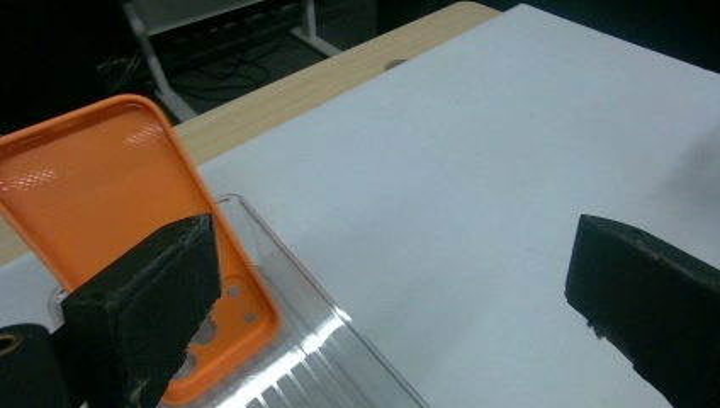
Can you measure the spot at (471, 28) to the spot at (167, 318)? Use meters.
0.588 meters
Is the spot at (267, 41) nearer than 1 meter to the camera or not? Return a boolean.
False
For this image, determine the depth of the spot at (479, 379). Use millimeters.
218 millimeters
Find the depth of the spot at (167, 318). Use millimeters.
67 millimeters
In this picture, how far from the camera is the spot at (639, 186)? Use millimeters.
319 millimeters
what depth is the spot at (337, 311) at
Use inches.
9.5 inches
